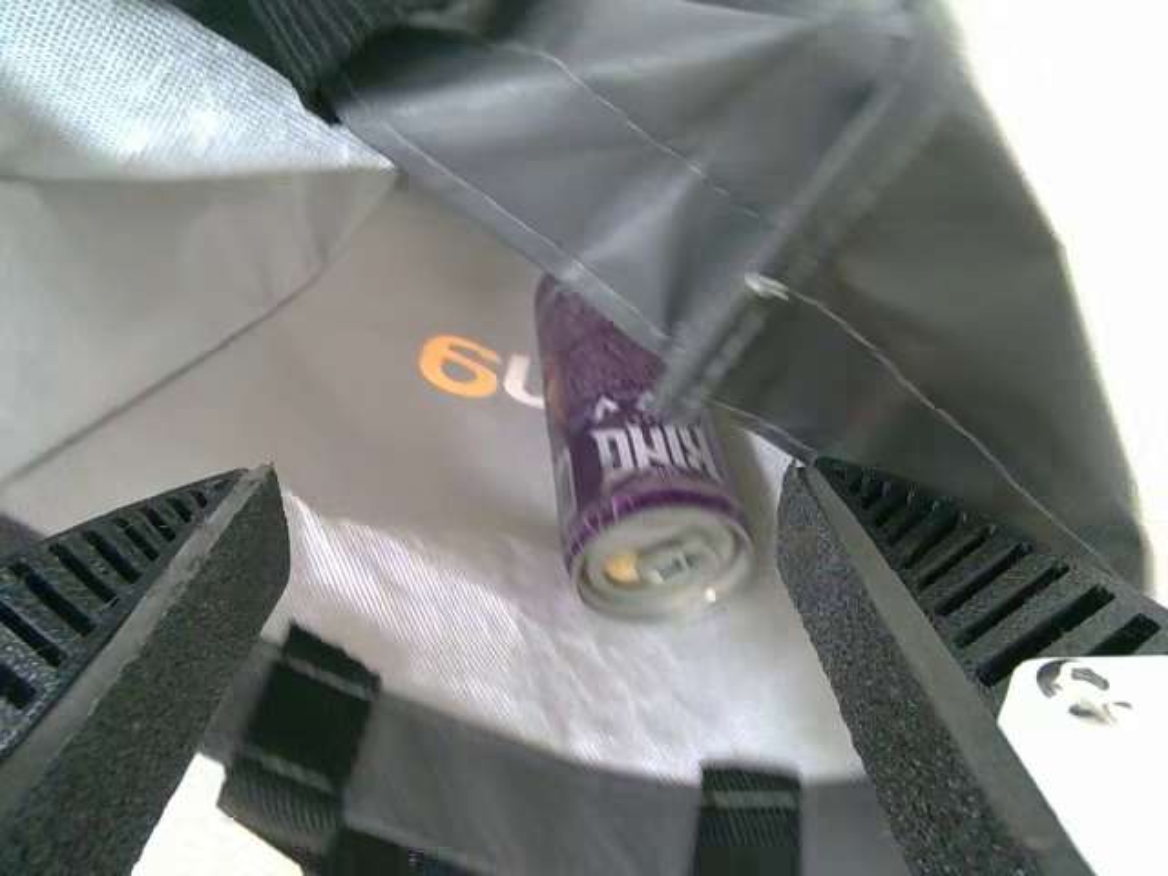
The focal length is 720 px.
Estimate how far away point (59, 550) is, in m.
0.085
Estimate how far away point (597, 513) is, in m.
0.225
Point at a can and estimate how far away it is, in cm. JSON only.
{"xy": [628, 427], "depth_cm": 23.8}
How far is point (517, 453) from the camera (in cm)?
28.0
